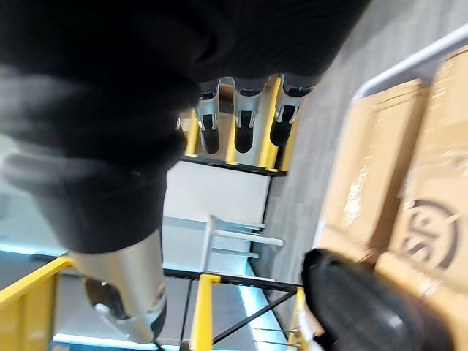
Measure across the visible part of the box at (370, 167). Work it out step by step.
True size ≈ 25.1 cm
Edges: (352, 237), (392, 87)
Apparent size = √((392 − 352)² + (237 − 87)²) = 155 px
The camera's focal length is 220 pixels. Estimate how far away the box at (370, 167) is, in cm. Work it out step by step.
Depth = focal length × true size / apparent size = 220 × 25.1 / 155 = 35.6 cm
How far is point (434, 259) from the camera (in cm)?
21.7
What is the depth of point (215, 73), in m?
0.07
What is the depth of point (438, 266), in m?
0.21
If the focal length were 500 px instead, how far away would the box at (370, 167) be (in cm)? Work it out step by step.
Depth = focal length × true size / apparent size = 500 × 25.1 / 155 = 81.0 cm
